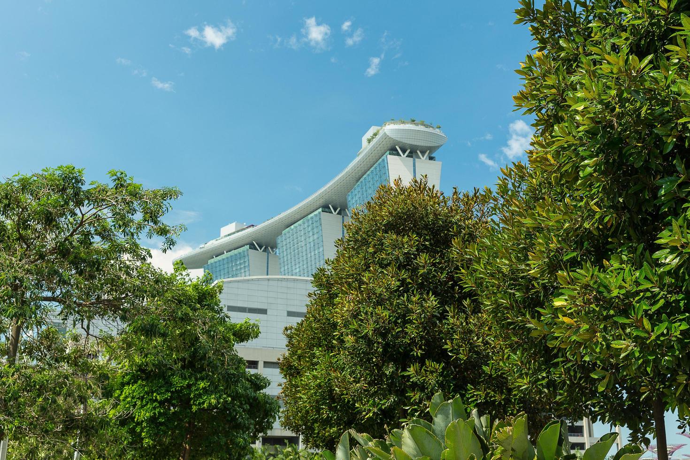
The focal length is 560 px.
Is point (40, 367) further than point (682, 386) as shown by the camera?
Yes

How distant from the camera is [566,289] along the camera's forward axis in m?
6.70

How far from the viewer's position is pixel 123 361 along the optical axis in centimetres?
2116

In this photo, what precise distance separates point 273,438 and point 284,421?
48744mm

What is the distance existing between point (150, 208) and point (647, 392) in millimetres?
12192

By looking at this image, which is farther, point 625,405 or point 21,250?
point 21,250

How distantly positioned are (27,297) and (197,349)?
9660 millimetres

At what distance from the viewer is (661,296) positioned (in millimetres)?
5883

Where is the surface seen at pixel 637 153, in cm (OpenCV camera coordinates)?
(317, -83, 606)

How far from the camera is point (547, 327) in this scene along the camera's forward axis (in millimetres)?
7797

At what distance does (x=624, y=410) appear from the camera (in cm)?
897

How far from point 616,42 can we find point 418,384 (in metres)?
8.46

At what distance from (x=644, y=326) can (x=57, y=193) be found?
13144mm

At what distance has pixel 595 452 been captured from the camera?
671 centimetres

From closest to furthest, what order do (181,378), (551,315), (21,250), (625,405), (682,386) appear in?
(682,386) → (551,315) → (625,405) → (21,250) → (181,378)

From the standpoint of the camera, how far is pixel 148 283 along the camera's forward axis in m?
14.9

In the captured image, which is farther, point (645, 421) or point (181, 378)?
point (181, 378)

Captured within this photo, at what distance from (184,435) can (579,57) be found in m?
21.4

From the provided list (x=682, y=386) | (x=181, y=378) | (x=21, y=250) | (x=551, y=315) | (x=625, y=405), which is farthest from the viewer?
(x=181, y=378)

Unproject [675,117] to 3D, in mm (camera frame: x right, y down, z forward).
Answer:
(3387, -1156, 5719)

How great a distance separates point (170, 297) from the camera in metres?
15.1

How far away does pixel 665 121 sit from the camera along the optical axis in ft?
19.1

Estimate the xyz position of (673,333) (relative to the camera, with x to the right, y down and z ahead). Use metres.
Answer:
(3.32, 1.05, 5.64)
